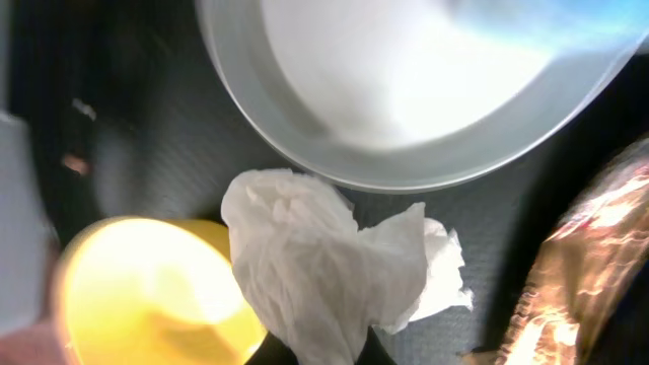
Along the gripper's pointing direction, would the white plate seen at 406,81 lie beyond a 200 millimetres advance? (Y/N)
N
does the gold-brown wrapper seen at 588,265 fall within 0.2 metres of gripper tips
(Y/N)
Y
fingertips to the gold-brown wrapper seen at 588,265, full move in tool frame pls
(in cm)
Move 11.7 centimetres right, 2.1 centimetres down and 4.4 centimetres forward.
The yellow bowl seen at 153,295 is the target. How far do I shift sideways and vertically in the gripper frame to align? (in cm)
The in-plane displacement from the gripper axis to the yellow bowl seen at 153,295 amounts to 10.9 centimetres left and 8.3 centimetres down.
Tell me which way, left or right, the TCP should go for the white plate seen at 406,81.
I'd say right.
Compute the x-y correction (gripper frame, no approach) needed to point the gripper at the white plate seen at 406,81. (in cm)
Aligning the claw with the white plate seen at 406,81 in the gripper frame takes 4.3 centimetres right and 4.8 centimetres up.
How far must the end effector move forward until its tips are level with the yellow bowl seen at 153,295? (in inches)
Around 3.5 inches to go.
